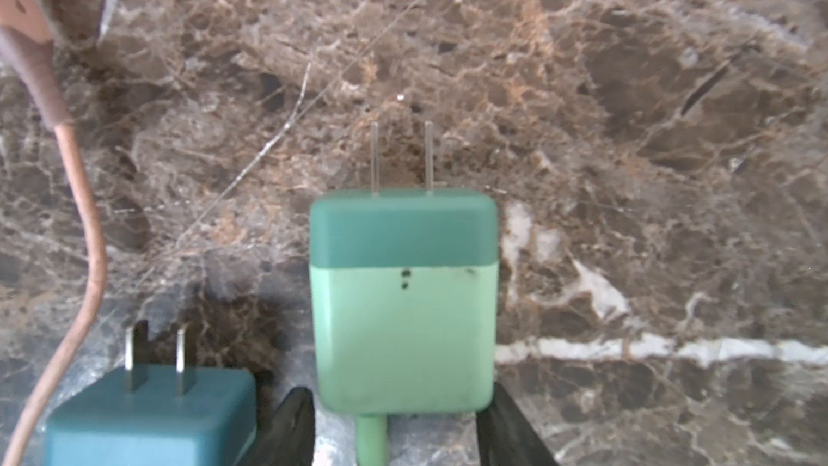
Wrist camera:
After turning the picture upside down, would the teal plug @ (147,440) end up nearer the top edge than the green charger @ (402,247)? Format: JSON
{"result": "yes"}
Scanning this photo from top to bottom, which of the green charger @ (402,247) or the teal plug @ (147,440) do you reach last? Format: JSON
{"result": "the teal plug"}
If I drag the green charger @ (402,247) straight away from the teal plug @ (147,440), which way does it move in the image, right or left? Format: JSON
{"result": "right"}
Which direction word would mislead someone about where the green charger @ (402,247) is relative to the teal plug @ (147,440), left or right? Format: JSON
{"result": "left"}
